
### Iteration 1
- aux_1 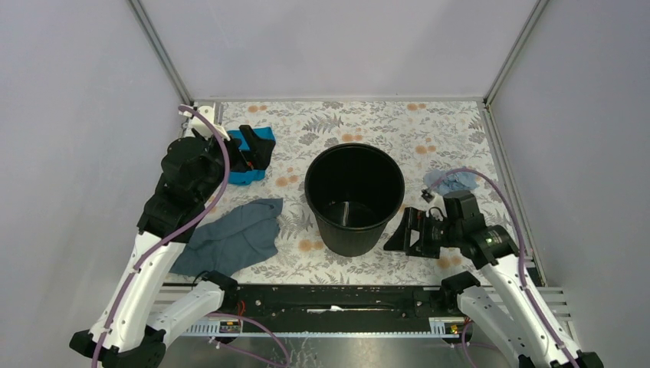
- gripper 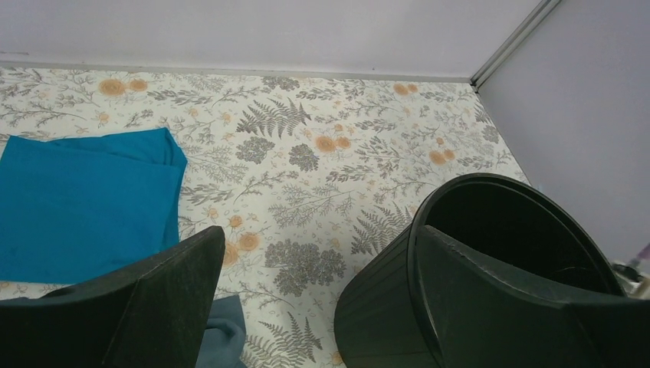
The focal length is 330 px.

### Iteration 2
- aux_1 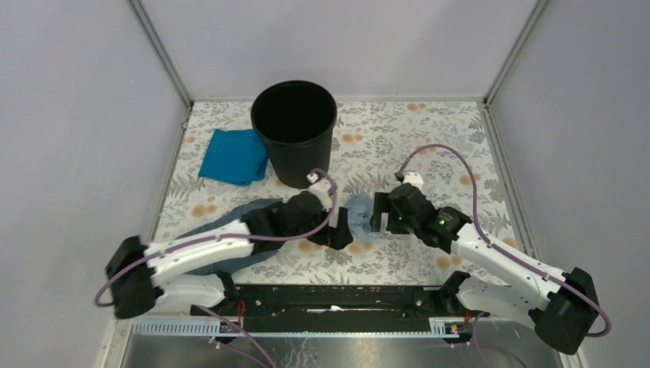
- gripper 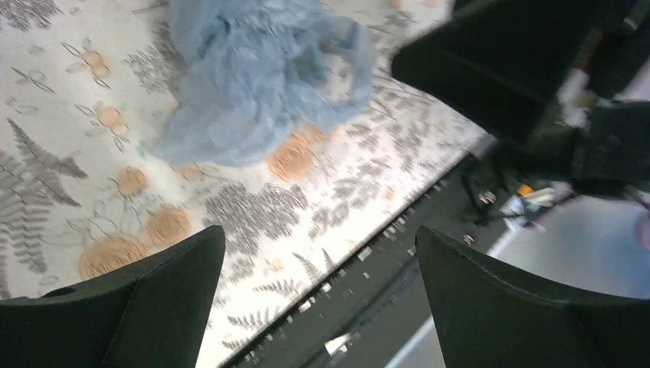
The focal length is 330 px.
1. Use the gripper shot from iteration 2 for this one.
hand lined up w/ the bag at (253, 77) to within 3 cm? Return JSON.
{"answer": false}
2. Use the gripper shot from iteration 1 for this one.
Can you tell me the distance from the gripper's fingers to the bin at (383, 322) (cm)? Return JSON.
{"answer_cm": 21.1}
